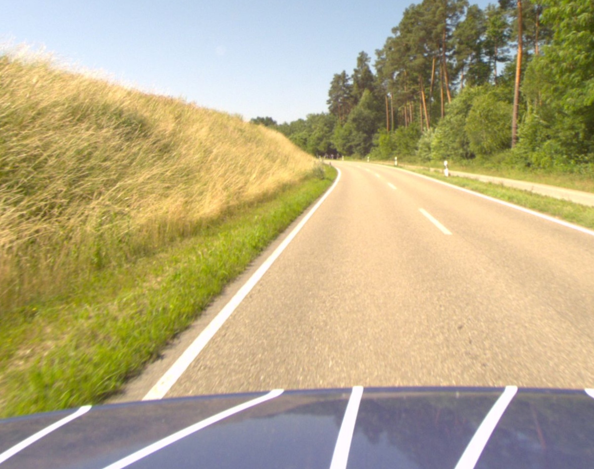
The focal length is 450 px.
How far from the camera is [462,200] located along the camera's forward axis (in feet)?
49.9

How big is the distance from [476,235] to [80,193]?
7.47m

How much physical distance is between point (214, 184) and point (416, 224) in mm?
5509

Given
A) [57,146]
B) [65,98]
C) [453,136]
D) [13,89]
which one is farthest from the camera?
[453,136]

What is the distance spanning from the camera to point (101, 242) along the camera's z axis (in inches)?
302

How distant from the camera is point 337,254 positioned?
7844 millimetres

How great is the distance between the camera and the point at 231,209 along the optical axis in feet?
36.1

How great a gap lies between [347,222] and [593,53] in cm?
1217

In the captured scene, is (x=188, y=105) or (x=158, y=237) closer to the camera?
(x=158, y=237)

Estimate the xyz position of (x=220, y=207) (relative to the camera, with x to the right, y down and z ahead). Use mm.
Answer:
(-1783, -709, 11544)

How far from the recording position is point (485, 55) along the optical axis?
67.3m

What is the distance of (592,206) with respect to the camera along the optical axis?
14701 mm

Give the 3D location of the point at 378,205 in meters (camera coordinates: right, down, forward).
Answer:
(2.80, -0.98, 14.94)

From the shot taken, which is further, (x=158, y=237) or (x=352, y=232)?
(x=352, y=232)

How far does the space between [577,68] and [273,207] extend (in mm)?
14731

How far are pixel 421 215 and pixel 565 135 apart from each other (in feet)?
50.7

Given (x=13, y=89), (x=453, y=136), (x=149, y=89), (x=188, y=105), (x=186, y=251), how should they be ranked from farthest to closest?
(x=453, y=136)
(x=188, y=105)
(x=149, y=89)
(x=13, y=89)
(x=186, y=251)

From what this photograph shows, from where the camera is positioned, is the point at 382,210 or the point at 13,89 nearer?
the point at 13,89

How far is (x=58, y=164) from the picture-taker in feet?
31.7

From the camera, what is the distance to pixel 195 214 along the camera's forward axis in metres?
9.98

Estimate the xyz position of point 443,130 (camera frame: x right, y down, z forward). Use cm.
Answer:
(1989, -1386, 5756)

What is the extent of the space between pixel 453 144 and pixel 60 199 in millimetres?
51116

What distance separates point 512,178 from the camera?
28968 millimetres
